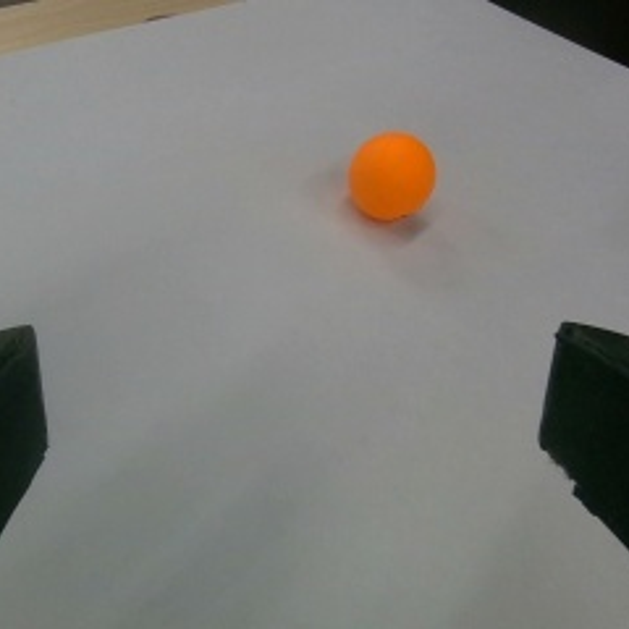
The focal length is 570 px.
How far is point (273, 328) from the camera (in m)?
0.227
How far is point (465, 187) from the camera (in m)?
0.305
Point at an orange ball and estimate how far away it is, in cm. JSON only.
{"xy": [391, 174], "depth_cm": 25.2}
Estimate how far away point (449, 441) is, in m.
0.204
